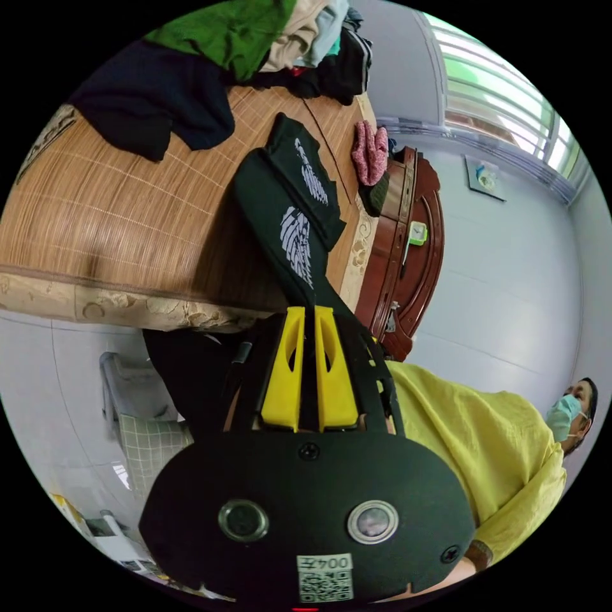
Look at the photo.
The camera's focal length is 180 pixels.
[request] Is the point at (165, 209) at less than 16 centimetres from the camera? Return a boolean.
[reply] false
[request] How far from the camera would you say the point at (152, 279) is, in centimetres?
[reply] 23.5
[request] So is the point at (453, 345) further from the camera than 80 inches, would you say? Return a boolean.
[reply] false
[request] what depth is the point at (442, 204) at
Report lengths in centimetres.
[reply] 139.8
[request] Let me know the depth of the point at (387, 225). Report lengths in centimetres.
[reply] 130.1
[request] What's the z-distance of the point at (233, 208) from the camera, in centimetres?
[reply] 33.5
